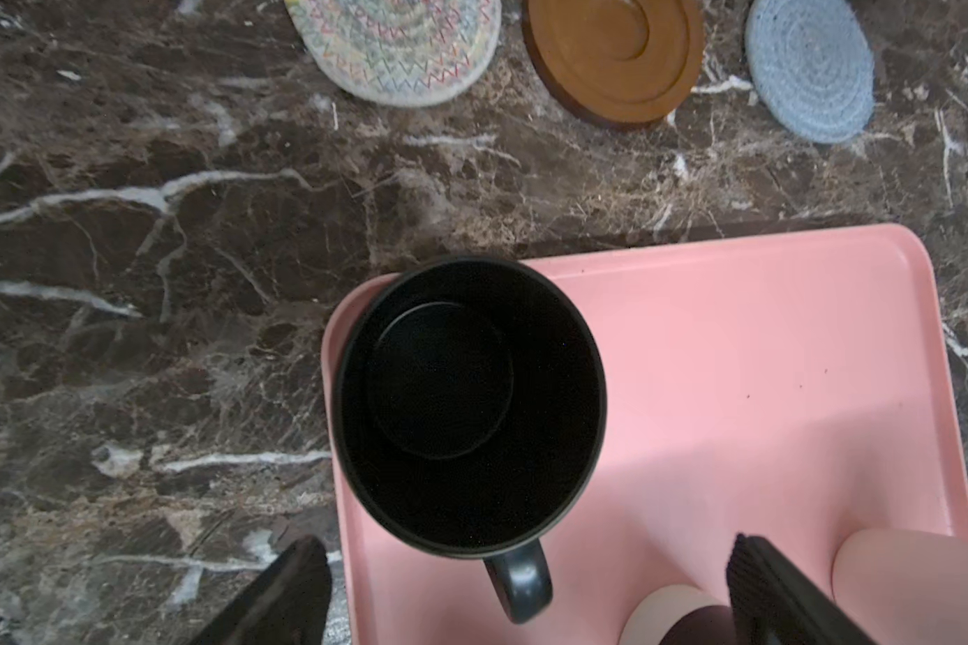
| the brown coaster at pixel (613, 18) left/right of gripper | right |
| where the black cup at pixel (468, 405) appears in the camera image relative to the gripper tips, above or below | above |
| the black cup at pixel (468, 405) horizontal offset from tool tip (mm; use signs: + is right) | -27 |
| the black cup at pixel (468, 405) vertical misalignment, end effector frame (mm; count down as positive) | 53 |
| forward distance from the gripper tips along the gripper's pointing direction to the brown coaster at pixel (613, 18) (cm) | 24.5 |
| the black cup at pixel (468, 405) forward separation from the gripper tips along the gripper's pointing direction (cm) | 11.6 |
